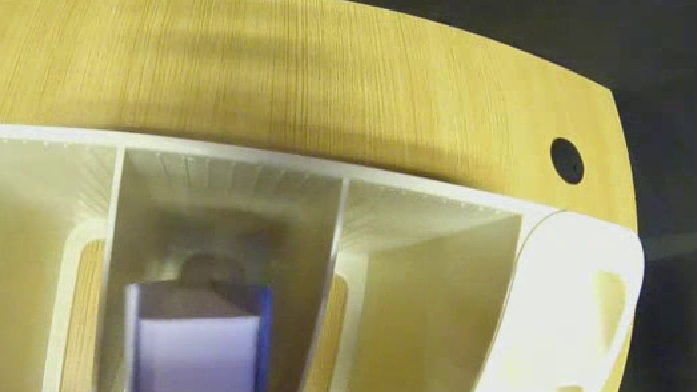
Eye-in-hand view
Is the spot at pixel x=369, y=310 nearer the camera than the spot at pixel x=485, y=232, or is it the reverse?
The spot at pixel x=485, y=232, it seems.
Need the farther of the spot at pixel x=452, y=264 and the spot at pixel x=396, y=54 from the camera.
The spot at pixel x=396, y=54 is further.
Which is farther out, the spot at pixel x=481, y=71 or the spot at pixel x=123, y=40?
Farther: the spot at pixel x=481, y=71
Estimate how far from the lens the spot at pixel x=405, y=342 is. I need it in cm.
Roughly 25.7cm.
